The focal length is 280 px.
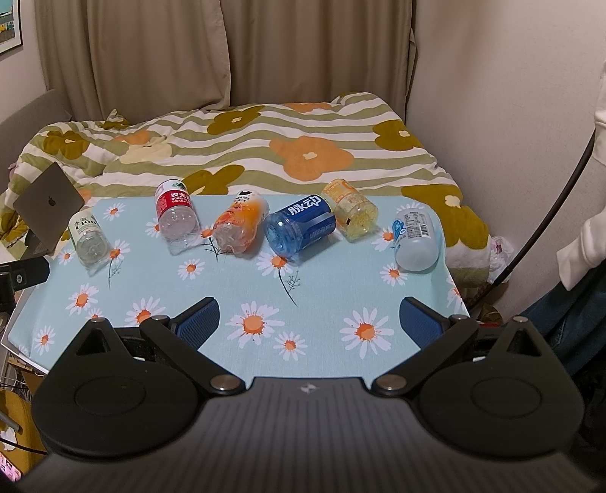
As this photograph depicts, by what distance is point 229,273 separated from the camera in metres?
0.375

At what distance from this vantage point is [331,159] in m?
0.927

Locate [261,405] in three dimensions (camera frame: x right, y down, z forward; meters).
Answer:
(-0.009, 0.034, 0.050)

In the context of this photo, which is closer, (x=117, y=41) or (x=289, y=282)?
(x=289, y=282)

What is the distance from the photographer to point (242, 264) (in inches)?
15.28

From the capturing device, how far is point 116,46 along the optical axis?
103.9 cm

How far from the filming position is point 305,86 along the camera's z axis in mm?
1389

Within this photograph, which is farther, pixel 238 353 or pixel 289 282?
pixel 289 282

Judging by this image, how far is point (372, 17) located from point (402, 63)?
0.300 m

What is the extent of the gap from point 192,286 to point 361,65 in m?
1.484

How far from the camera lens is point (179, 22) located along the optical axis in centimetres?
98.8

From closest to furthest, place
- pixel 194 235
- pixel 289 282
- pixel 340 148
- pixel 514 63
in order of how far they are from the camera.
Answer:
pixel 289 282 → pixel 194 235 → pixel 514 63 → pixel 340 148

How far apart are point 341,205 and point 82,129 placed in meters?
1.506

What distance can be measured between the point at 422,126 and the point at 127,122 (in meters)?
1.711

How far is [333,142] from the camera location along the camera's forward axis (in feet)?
3.331

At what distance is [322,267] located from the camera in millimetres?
385

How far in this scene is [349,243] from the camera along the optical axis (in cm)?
41.7

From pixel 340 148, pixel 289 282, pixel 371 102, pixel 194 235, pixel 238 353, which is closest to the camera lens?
pixel 238 353

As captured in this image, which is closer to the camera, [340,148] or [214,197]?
[214,197]

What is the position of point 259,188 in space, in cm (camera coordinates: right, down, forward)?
(-13.1, -13.2, 77.0)

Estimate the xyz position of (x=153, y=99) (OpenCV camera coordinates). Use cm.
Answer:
(-87.5, -77.7, 129.9)

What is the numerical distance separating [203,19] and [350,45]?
77.0 cm

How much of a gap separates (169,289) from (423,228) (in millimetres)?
355
